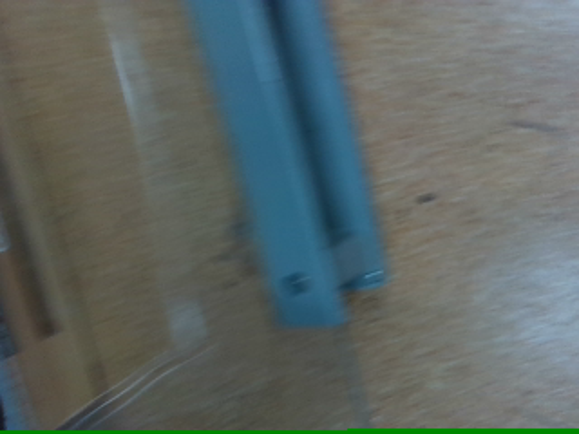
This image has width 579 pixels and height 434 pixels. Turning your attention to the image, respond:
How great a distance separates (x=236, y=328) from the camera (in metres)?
0.26

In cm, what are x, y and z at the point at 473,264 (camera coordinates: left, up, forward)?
(-6.5, -1.8, 20.5)

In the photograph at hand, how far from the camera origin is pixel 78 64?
253mm

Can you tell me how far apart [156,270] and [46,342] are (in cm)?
6.6

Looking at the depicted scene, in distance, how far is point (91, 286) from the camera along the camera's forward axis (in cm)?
28.5

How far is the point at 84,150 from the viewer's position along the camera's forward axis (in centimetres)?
26.5

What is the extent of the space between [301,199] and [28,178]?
0.581ft

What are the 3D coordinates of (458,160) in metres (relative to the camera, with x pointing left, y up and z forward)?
(-0.057, 0.020, 0.199)

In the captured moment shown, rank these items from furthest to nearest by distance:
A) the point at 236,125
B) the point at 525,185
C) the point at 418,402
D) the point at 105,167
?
the point at 105,167 > the point at 418,402 > the point at 525,185 > the point at 236,125

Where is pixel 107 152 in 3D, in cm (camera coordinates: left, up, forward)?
(8.9, 3.0, 26.0)

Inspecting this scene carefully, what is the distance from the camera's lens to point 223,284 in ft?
0.83

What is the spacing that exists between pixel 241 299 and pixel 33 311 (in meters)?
0.10

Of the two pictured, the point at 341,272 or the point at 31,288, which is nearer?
the point at 341,272

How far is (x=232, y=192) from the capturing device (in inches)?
9.39

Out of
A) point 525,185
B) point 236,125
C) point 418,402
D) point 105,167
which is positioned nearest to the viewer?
point 236,125

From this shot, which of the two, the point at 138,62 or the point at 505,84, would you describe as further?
the point at 138,62

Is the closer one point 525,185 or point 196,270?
point 525,185

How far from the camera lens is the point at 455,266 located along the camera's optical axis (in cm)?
20.8

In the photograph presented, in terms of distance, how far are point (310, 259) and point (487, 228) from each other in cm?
7.5

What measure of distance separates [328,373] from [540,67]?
147 millimetres

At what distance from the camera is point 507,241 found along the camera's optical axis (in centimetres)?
19.9

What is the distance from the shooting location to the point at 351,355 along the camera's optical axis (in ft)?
0.77

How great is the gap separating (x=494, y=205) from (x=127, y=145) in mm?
161
